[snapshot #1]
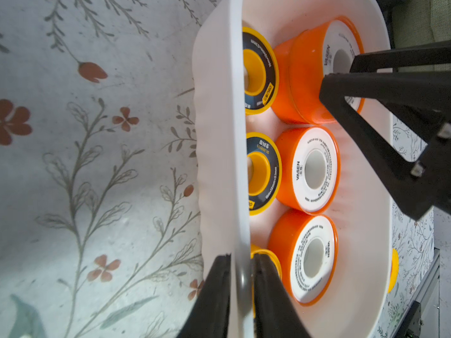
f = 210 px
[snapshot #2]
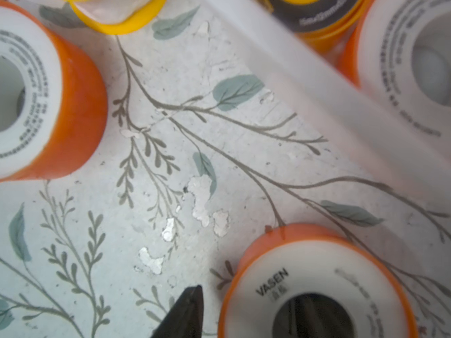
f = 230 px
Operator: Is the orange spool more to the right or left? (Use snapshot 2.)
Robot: left
